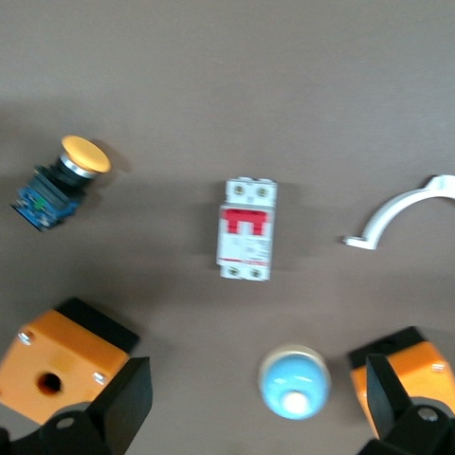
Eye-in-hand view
[request] Need to know how long the white rectangular circuit breaker is before moving on. Use cm. No need to be exact.
[reply] Approx. 8 cm.
[request] Determine the physical width of the white rectangular circuit breaker. Use cm. No need to be exact.
[reply] Approx. 4 cm.
